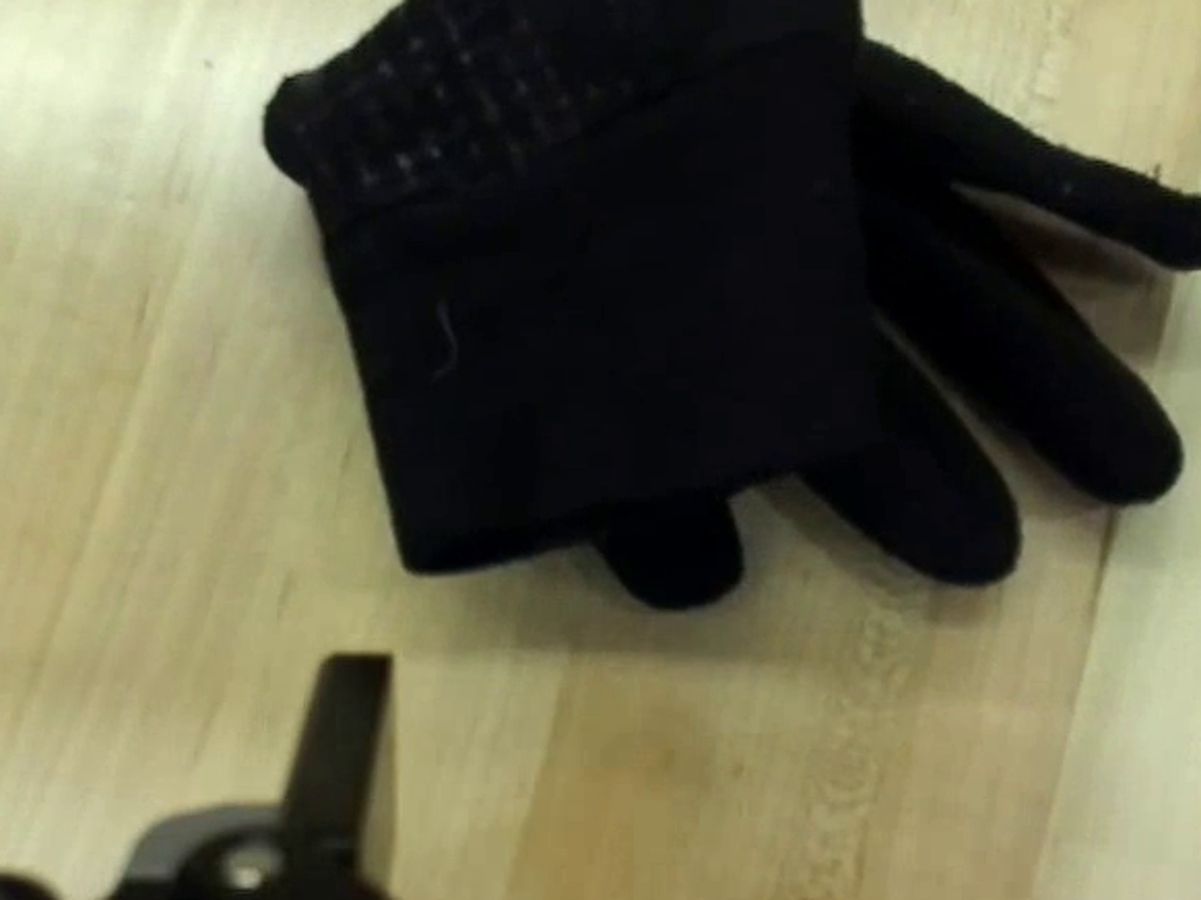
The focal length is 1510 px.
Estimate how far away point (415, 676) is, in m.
0.245
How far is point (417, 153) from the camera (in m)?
0.223
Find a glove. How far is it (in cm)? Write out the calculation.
Position in the image: (566, 145)
Opposite edges: (335, 291), (849, 123)
Span in pixels = √((849 − 335)² + (291 − 123)²) = 541 px
Physical span ≈ 8.0 cm
Depth = focal length × physical span / span in pixels = 1510 × 8.0 / 541 = 22.3 cm
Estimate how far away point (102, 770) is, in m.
0.244
